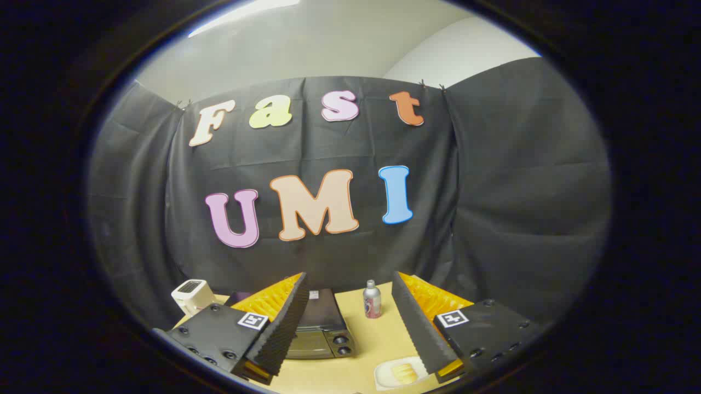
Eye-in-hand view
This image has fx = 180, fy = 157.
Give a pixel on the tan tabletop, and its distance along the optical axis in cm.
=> (378, 334), 45 centimeters
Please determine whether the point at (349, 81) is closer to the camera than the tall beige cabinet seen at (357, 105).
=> no tall beige cabinet in this image
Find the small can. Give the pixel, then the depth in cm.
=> (372, 300), 52 centimeters
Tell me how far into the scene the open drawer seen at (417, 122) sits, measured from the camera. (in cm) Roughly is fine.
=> not in view
